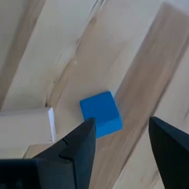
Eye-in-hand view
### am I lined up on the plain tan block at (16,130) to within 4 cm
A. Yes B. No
B

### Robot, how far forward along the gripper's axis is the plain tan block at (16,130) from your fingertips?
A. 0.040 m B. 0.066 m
A

